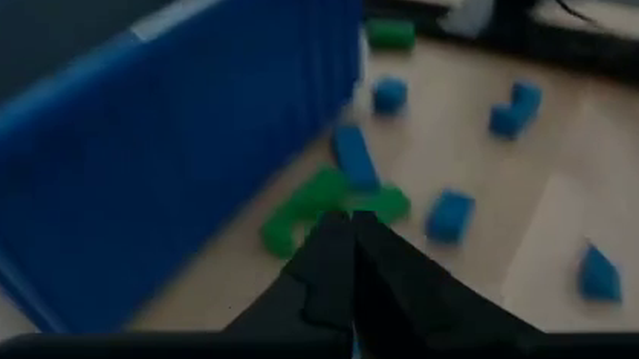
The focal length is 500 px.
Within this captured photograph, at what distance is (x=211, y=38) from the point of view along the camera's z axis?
12.83 inches

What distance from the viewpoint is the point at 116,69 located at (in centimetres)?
26.3

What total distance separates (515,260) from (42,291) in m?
0.351

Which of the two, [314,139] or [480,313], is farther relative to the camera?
[314,139]

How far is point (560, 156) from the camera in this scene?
492mm

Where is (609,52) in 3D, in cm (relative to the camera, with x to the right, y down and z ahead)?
(32.9, -14.5, 55.9)

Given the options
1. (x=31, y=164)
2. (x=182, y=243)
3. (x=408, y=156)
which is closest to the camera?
(x=31, y=164)

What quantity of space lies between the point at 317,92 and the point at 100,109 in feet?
0.792

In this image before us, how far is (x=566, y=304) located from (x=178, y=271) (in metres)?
0.306

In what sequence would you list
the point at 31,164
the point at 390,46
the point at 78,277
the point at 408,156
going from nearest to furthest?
the point at 31,164, the point at 78,277, the point at 408,156, the point at 390,46

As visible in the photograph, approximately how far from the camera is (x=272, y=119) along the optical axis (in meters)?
0.436

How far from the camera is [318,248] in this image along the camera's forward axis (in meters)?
0.086

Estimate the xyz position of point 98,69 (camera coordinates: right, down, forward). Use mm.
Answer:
(-118, -58, 256)

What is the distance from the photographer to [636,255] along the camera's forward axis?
0.406 m

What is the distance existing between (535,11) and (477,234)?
330mm

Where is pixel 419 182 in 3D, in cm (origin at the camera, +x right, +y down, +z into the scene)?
(9.7, 0.2, 48.4)

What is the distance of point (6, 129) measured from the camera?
0.229 m

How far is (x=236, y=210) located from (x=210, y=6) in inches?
7.93

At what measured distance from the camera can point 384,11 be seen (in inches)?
27.98

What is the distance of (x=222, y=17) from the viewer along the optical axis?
30.9 centimetres

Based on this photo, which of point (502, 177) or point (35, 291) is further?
point (502, 177)

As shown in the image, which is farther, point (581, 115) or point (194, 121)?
point (581, 115)

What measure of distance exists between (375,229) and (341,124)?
462 millimetres
